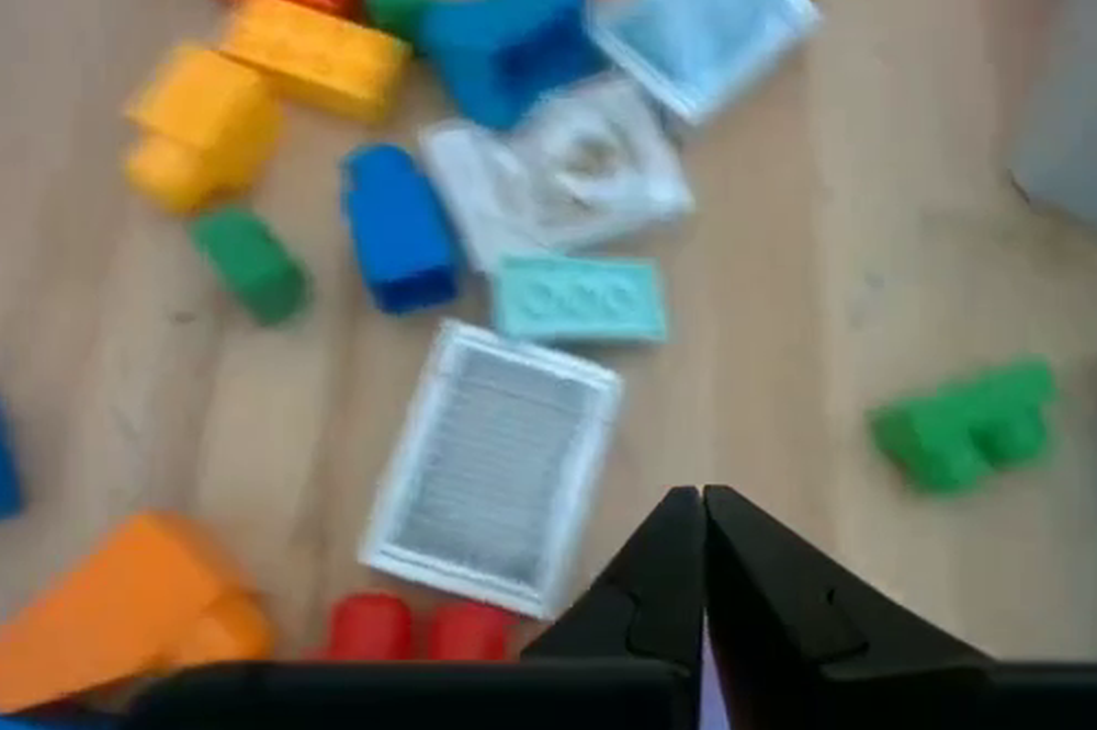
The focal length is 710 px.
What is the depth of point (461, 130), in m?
0.28
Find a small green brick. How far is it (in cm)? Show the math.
Location: (257, 268)
Edges: (225, 283), (278, 240)
Apparent size = √((278 − 225)² + (283 − 240)²) = 68 px
Actual size ≈ 2.3 cm
Distance from the camera = focal length × actual size / apparent size = 710 × 2.3 / 68 = 24.0 cm
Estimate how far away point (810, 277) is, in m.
0.30
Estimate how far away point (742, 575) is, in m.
0.08
